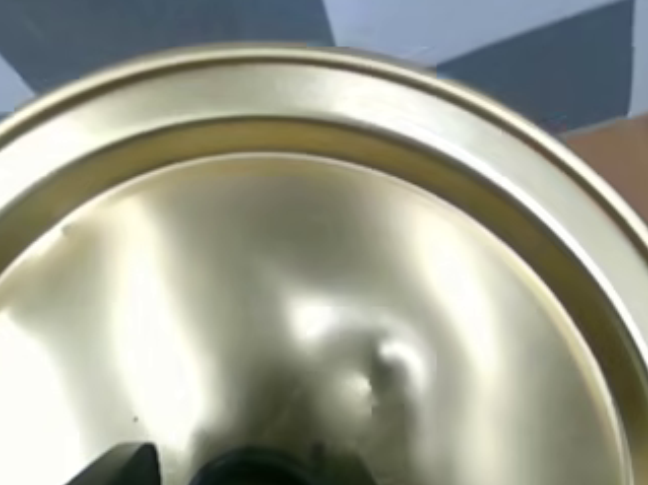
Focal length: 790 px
Question: Let me check the distance from the spot at pixel (x=76, y=118) to the spot at pixel (x=299, y=63). Report lengths in centimeters. Answer in JSON.
Answer: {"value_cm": 4.5}

Question: Could you estimate how far the spot at pixel (x=299, y=63) is from the camera (centimeters)? Answer in JSON.
Answer: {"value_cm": 15.5}

Question: depth from camera for the spot at pixel (x=610, y=104)
Report lengths in centimeters. Answer in JSON.
Answer: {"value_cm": 45.7}

Question: I'd like the distance from the camera to the spot at pixel (x=116, y=226). Report lengths in centimeters. Answer in JSON.
Answer: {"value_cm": 15.8}

Question: Quick sanity check: the spot at pixel (x=242, y=61) more than 7 centimeters out from the camera? Answer in JSON.
Answer: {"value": true}

Question: How far does the spot at pixel (x=384, y=92) lie from the point of view of this shot (centimeters)? Answer in JSON.
Answer: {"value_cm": 15.3}

